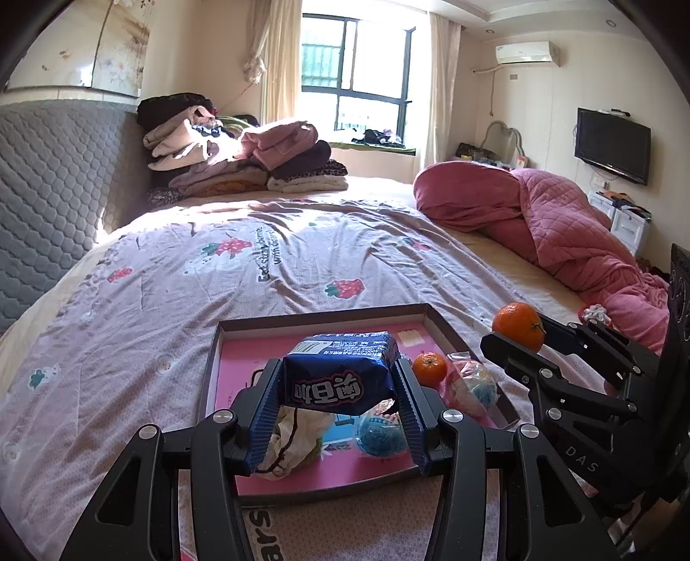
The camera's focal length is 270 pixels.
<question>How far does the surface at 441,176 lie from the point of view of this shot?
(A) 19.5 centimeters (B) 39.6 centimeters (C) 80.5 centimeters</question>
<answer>(C)</answer>
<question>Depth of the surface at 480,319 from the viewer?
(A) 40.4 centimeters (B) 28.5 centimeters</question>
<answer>(A)</answer>
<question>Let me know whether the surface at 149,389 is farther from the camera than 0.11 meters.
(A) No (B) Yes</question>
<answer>(B)</answer>
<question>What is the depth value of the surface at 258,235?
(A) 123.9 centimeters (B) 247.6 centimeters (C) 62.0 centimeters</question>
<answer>(C)</answer>
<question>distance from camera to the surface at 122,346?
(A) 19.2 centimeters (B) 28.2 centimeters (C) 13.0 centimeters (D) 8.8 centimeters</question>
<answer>(B)</answer>
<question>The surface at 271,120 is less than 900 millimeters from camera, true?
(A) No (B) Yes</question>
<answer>(A)</answer>
